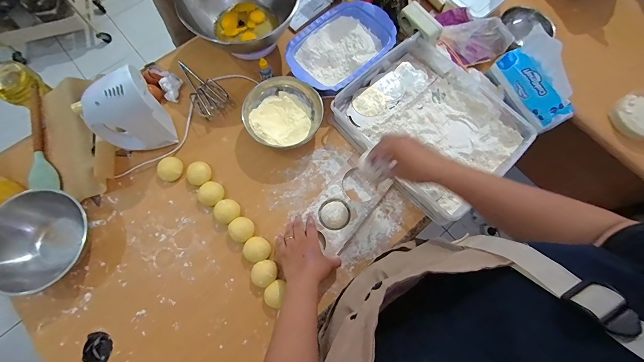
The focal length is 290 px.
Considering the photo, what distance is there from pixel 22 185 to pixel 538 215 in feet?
3.139

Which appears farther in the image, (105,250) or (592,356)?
(105,250)

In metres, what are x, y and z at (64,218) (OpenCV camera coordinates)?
(-0.525, 0.076, 0.586)

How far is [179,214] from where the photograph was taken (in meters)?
0.614

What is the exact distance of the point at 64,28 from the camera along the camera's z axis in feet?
5.061

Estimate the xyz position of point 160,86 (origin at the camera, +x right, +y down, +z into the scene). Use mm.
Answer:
(-386, -225, 686)

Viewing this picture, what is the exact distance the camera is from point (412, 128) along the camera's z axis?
659 millimetres

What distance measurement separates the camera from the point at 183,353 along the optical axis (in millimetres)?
537

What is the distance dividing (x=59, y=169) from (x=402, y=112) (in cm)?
76.3

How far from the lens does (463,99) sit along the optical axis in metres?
0.678

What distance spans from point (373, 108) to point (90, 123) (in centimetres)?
56.7

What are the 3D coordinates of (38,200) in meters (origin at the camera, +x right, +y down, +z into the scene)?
(-0.532, 0.037, 0.540)

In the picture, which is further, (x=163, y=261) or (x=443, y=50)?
(x=443, y=50)

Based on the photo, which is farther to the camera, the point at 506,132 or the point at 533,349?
the point at 506,132

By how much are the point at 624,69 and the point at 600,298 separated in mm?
973

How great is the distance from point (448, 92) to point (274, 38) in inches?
17.01

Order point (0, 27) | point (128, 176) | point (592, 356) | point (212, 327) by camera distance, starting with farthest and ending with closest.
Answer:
point (0, 27)
point (128, 176)
point (212, 327)
point (592, 356)

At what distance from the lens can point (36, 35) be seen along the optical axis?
148.4 cm

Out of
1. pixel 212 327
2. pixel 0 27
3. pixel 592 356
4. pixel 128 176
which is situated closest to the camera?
pixel 592 356

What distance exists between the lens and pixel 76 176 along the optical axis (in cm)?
63.3

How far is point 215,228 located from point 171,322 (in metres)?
0.191

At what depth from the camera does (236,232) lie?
579mm

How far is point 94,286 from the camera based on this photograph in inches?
22.37
